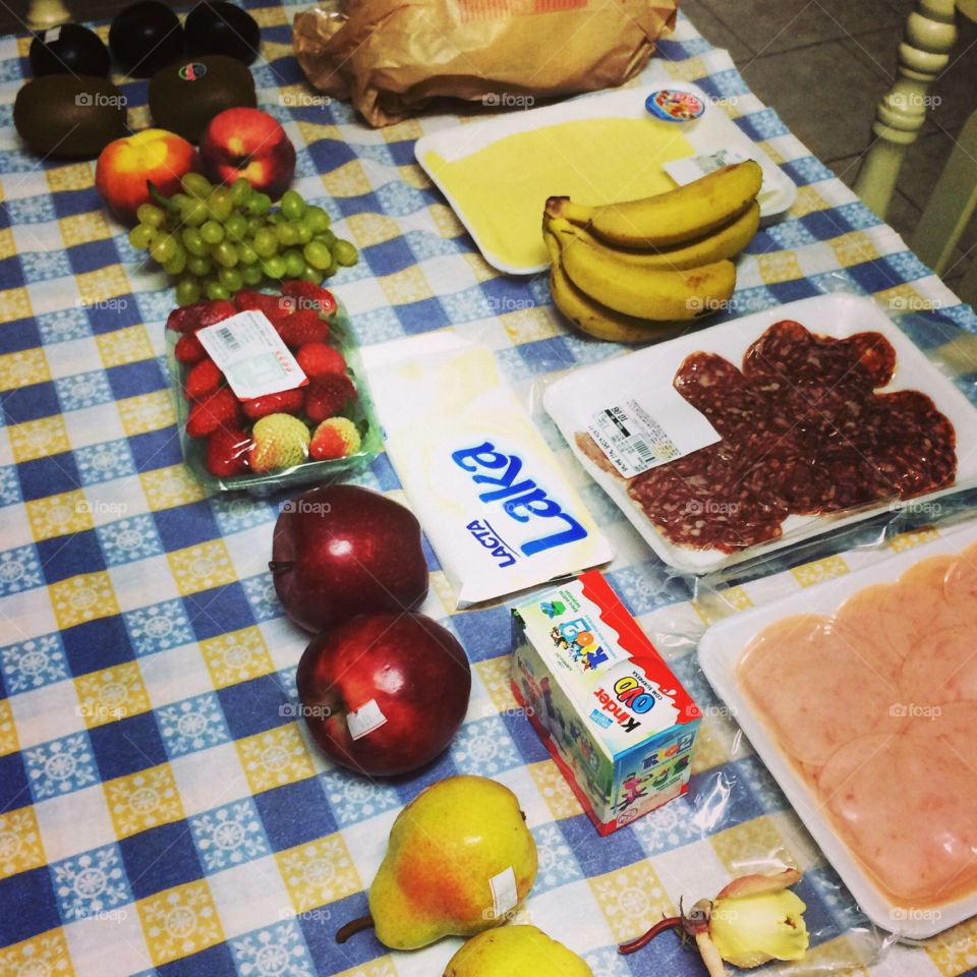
Lengthwise, the green grape bunch near (x=237, y=238) comes in at around 5.7 in.
Lengthwise, the kinder joy box comes in at around 4.8 in.
The strawberry container is roughly 4.6 in across.
Between the strawberry container and the kinder joy box, the lens is nearest to the kinder joy box.
